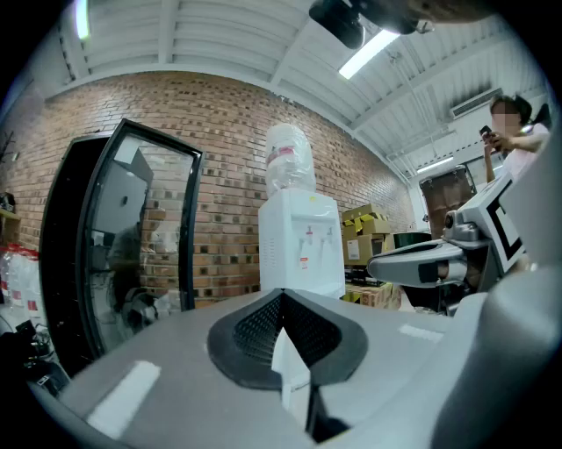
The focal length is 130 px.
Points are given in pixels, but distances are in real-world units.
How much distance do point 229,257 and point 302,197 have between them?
1.718 feet

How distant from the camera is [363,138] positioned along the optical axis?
2.238 meters

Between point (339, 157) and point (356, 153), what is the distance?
61.7 cm

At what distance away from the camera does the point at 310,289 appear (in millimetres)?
464

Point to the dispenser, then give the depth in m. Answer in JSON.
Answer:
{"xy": [299, 245], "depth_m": 0.483}

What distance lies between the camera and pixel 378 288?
2.334 ft

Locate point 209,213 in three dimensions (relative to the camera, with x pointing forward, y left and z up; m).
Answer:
(0.710, 0.408, 0.062)

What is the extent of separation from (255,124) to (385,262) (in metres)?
1.306

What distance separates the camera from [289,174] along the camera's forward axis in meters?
0.558

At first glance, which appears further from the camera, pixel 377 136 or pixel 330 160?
pixel 377 136

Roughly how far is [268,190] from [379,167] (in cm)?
288.5

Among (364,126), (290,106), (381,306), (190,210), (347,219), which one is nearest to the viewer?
(190,210)

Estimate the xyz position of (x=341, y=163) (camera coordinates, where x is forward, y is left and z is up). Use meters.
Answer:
(1.470, -0.756, 0.754)

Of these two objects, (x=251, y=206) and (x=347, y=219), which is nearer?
(x=251, y=206)

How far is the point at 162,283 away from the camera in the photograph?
340 mm

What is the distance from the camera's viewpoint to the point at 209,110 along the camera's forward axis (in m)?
0.813

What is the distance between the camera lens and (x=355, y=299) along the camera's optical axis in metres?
0.732

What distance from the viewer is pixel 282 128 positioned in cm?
62.4
